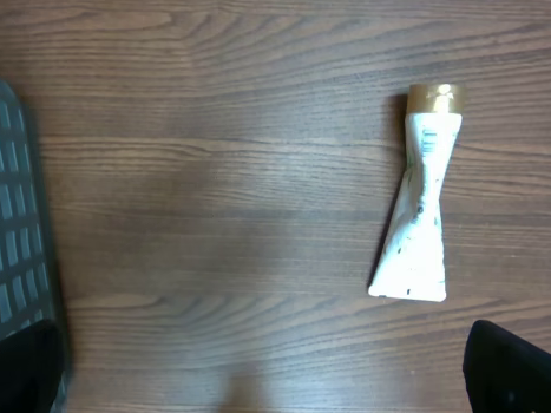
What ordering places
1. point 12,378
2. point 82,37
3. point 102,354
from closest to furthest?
1. point 12,378
2. point 82,37
3. point 102,354

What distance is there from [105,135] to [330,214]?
243mm

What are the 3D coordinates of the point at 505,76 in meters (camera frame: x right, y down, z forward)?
(0.232, -0.132, 0.395)

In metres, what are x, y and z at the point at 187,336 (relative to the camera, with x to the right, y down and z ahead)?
(-0.094, 0.138, 0.401)

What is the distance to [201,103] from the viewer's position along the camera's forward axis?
382mm

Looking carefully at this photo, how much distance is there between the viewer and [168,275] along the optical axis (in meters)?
0.394

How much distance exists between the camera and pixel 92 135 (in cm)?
37.9

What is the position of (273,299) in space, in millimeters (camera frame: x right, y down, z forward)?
(-3, 97, 402)

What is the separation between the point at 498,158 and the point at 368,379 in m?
0.268

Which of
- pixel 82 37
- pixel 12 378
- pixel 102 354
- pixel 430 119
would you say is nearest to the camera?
pixel 12 378

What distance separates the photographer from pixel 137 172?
38.4 cm

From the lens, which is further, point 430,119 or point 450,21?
point 450,21

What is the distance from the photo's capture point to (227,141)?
1.267 ft

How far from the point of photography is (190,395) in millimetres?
406

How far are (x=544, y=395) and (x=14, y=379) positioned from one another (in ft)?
0.326

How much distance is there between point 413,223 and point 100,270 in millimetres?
317

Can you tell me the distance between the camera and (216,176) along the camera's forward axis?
38.8 centimetres

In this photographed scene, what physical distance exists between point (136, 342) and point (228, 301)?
0.108 metres

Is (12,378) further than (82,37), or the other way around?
(82,37)

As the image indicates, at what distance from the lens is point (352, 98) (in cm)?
38.9

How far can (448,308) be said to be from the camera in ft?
1.352

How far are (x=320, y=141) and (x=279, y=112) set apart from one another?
50 millimetres

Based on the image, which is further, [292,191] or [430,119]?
[292,191]
